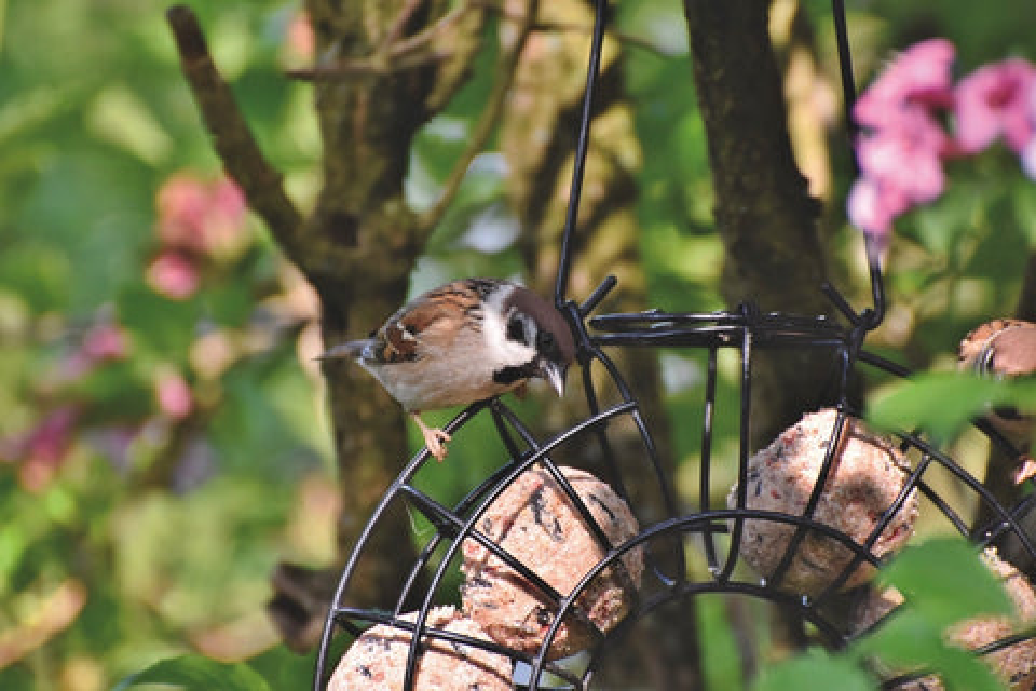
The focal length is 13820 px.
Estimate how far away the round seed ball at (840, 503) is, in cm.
447.8
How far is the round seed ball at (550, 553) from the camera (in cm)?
445.6
